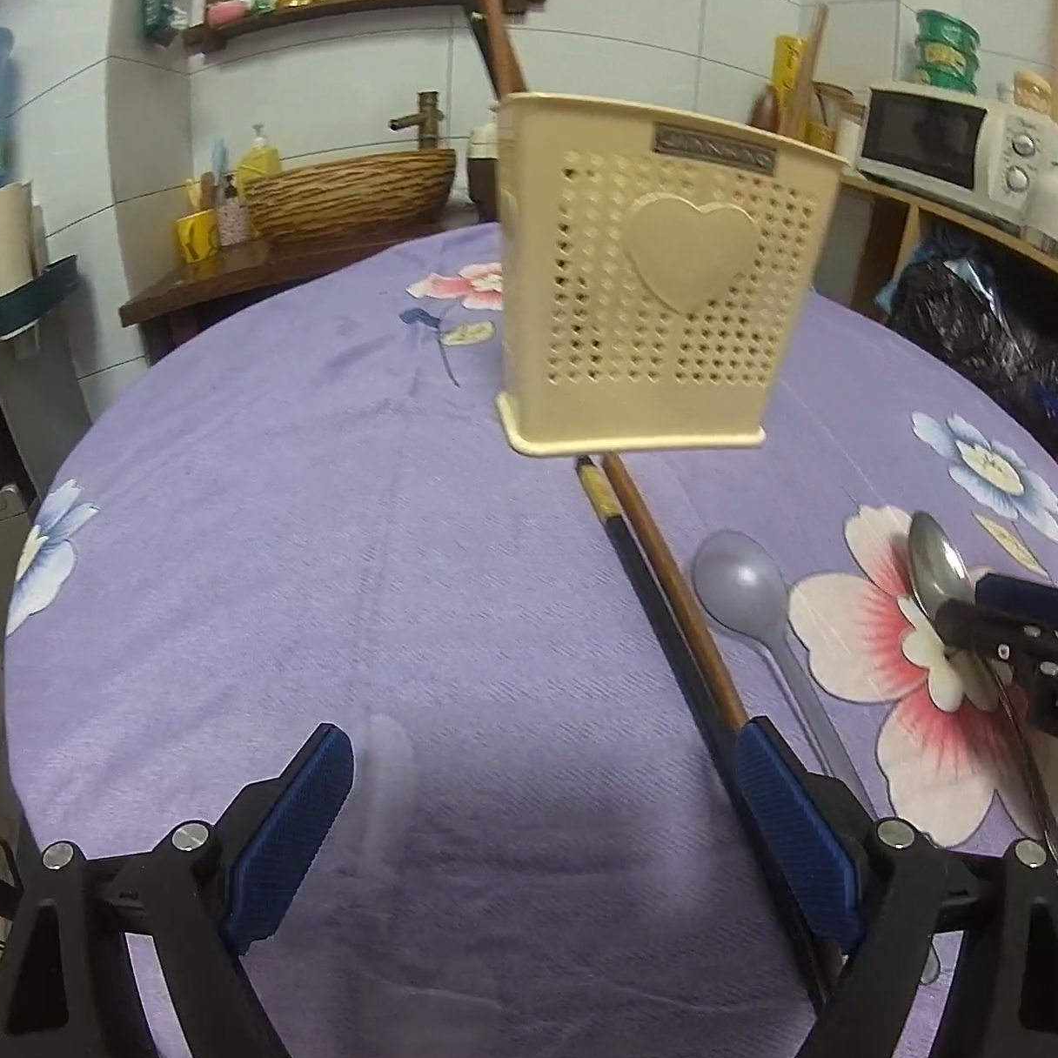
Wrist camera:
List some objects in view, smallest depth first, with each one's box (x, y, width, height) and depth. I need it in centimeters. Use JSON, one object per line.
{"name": "black chopstick", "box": [576, 457, 264, 556], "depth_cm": 9.4}
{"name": "beige plastic basket", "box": [497, 93, 348, 363], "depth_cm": 17.4}
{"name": "brown wooden chopstick", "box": [601, 453, 147, 279], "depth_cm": 17.9}
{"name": "woven basin", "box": [245, 149, 211, 90], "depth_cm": 60.7}
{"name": "yellow cup", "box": [175, 210, 45, 53], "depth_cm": 72.0}

